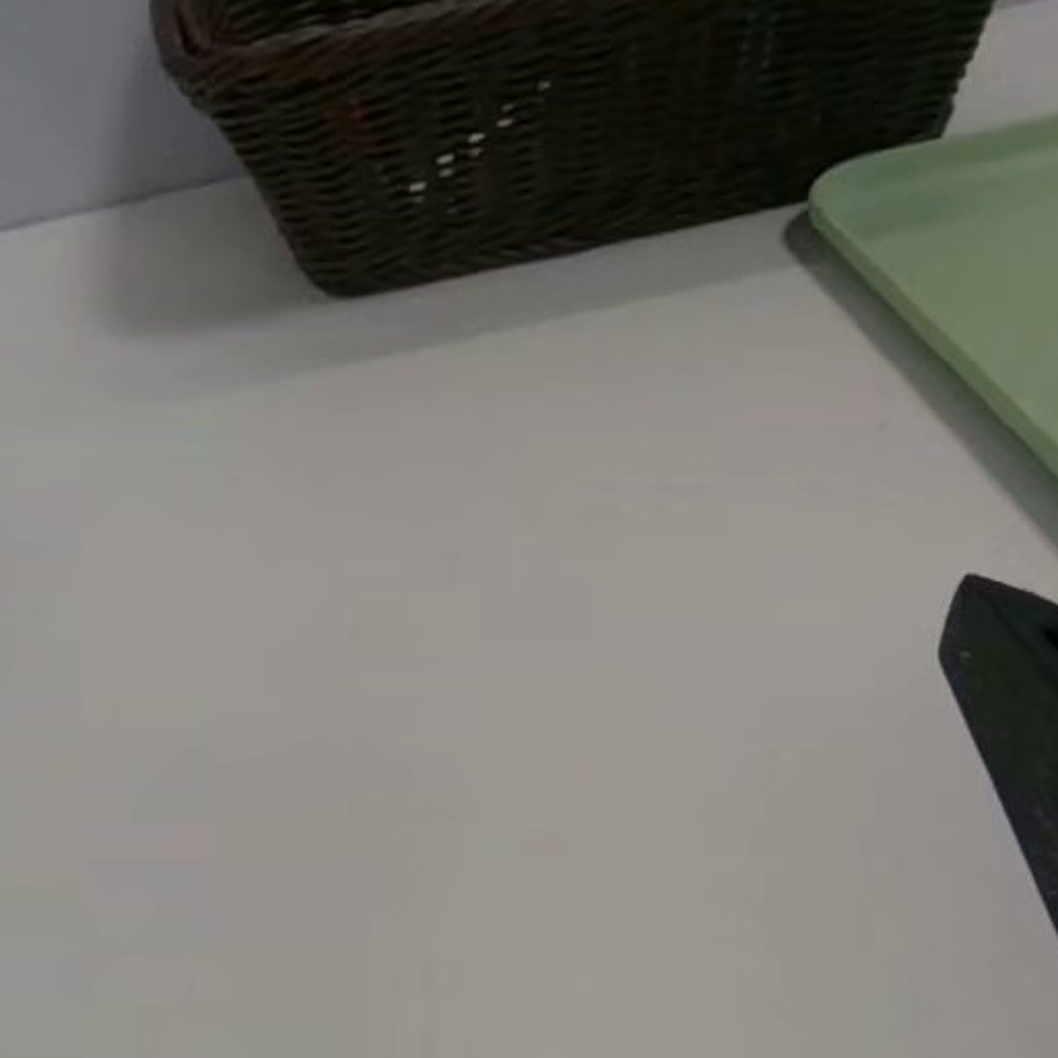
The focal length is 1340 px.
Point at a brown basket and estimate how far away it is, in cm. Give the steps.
Location: (498, 97)
Edges: (190, 96), (951, 96)
Apparent size = 951 - 190 = 761 px
Real size ~ 25.7 cm
Depth = focal length * real size / apparent size = 1340 * 25.7 / 761 = 45.3 cm
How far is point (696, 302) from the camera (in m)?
0.43
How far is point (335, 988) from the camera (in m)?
0.25
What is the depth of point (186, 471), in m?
0.41
